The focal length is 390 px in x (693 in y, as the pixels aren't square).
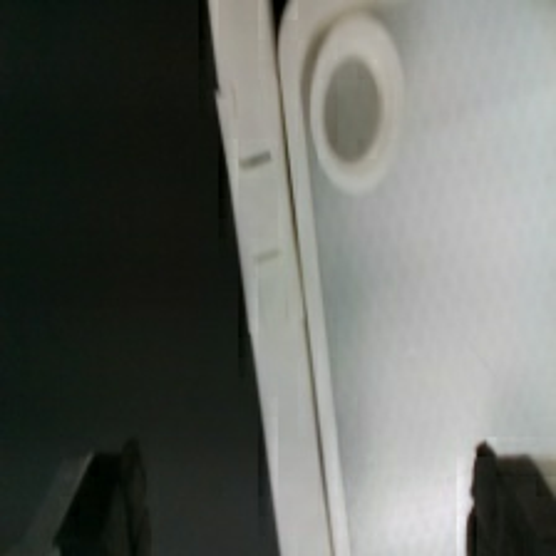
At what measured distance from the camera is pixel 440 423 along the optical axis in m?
0.178

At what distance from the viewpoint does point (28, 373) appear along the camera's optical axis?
19.1cm

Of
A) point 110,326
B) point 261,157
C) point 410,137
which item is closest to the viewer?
point 261,157

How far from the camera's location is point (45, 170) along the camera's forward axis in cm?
17.7

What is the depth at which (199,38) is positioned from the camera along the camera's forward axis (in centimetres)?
16.6

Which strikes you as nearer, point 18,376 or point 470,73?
point 470,73

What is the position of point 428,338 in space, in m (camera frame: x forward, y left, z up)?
(0.174, -0.065, -0.016)

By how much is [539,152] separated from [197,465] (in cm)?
17.0

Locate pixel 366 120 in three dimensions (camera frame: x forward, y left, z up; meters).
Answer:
(0.156, -0.033, 0.034)

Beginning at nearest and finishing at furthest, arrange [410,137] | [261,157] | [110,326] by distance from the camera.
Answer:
[261,157] < [410,137] < [110,326]

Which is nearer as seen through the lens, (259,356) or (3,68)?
(259,356)

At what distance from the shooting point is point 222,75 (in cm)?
14.0

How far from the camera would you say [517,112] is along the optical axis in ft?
0.526

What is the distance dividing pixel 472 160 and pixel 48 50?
183 millimetres

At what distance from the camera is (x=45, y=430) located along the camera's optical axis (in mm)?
194

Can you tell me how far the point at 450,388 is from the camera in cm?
17.6

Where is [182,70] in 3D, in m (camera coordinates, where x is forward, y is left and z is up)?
(0.168, 0.043, 0.049)

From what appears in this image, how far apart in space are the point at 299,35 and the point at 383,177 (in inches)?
2.06

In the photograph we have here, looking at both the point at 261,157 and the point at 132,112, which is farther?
the point at 132,112

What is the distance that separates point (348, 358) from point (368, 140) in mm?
56

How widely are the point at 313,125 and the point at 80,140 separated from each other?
105 mm

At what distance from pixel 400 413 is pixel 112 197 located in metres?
0.141

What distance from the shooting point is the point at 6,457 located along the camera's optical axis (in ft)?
0.649
